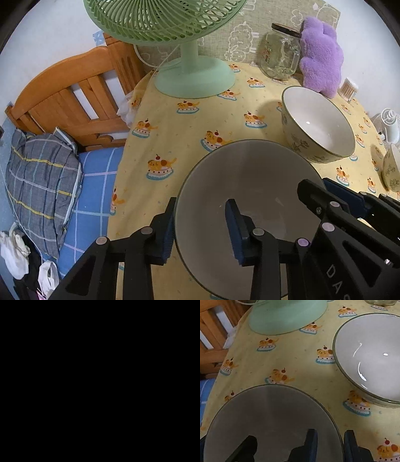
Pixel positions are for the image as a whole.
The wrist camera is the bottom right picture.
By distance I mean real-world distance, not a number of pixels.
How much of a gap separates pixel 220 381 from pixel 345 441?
0.763 ft

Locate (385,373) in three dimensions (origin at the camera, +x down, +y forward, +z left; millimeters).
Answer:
(-11, 184, -105)

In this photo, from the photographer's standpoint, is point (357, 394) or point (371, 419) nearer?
point (371, 419)

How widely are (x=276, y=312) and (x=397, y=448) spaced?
0.31 m

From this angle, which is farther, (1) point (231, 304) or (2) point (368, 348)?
(1) point (231, 304)

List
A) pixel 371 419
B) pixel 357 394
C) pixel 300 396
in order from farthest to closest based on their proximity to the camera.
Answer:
pixel 357 394 → pixel 371 419 → pixel 300 396

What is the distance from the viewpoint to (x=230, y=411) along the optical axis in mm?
146

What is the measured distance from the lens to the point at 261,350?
0.912ft

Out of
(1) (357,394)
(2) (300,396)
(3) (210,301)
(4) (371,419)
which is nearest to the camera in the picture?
(2) (300,396)

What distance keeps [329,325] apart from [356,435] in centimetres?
19.7

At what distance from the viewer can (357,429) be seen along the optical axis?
17.5cm

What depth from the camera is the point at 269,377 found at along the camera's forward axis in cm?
24.2

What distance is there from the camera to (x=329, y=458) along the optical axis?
0.356 feet

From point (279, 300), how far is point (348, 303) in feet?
0.48

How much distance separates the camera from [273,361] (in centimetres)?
25.7

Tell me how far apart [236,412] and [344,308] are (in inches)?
10.85

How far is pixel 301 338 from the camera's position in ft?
0.90

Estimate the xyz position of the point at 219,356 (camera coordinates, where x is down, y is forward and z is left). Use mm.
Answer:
(-112, 651, 359)

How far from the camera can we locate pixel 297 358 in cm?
25.0

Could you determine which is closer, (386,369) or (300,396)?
(300,396)

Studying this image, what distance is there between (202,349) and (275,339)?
1.726ft

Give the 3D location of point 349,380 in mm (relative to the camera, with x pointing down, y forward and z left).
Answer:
(-1, 135, -42)

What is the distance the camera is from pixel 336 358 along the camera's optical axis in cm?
15.0
